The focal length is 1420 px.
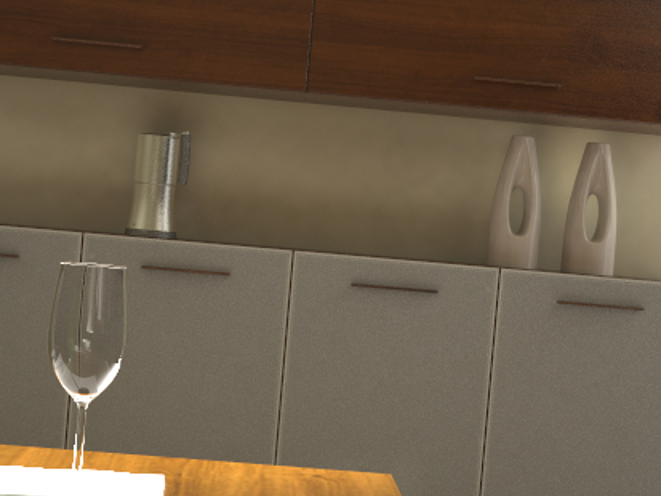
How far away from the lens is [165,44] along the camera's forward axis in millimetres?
3914

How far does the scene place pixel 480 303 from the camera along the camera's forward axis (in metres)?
3.96

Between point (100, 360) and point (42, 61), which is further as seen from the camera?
point (42, 61)

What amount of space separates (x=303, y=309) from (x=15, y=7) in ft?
3.75

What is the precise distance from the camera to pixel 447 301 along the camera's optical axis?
3957 millimetres

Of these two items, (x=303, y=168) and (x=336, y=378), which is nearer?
(x=336, y=378)

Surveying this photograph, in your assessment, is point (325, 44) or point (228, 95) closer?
point (325, 44)

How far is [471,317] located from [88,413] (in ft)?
3.59

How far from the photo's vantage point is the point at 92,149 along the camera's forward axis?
4.25 meters

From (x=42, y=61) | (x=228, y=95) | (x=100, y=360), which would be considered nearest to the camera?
(x=100, y=360)

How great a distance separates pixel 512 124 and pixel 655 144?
44 centimetres

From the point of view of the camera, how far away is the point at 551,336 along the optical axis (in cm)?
397

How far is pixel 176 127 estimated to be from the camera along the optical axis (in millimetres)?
4261

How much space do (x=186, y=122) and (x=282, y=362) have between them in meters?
0.82

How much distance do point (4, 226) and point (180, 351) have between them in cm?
59

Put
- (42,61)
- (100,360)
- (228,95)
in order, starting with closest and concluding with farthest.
(100,360), (42,61), (228,95)

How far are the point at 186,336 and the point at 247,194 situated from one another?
1.81ft

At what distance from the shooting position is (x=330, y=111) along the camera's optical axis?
14.0 ft

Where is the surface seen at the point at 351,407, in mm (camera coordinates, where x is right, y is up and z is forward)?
(58, -444, 3950)

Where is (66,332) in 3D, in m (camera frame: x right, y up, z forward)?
(-0.24, -0.08, 1.30)

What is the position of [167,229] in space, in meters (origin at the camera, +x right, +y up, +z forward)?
(-0.46, 0.05, 4.04)

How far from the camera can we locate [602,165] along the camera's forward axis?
412 cm

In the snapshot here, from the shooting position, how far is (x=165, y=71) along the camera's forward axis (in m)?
3.92
